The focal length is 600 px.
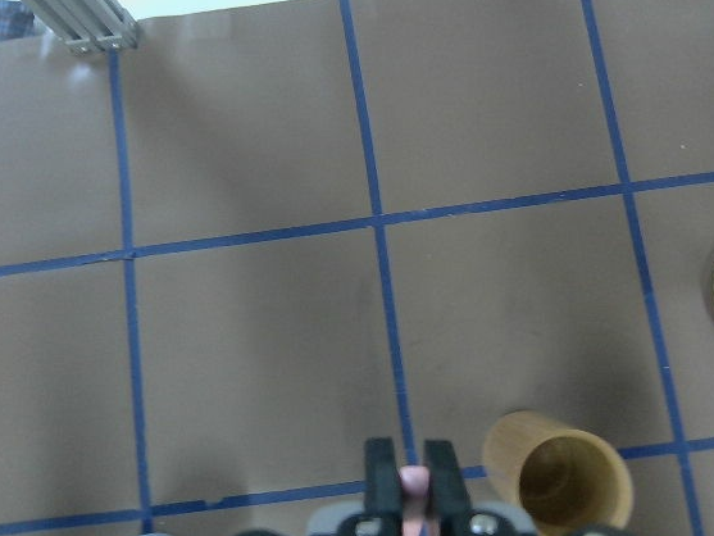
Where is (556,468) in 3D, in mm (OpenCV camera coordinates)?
(173, 173, 515)

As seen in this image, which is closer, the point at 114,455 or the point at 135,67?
the point at 114,455

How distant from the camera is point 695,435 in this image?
521 mm

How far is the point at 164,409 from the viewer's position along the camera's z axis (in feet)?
1.810

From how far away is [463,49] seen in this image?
57.9cm

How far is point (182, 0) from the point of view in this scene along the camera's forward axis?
632 mm

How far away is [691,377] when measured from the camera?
20.76 inches

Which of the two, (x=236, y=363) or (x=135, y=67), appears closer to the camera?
(x=236, y=363)

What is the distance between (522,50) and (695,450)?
1.311 ft

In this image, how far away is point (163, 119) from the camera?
1.929 ft

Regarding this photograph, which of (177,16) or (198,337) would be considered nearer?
(198,337)

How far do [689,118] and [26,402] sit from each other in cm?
67.7

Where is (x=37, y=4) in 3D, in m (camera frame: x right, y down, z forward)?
(-0.279, -0.231, 0.520)

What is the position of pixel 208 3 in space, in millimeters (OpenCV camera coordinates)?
(-157, -280, 628)

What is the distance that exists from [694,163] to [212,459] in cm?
52.2

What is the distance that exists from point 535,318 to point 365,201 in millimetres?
190

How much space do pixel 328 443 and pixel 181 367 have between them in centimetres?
15.3

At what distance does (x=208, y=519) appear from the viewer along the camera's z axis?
53.7 cm

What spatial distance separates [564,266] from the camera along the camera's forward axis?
0.546 m

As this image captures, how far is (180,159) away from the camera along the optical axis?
582 millimetres

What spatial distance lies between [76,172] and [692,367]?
0.606 metres
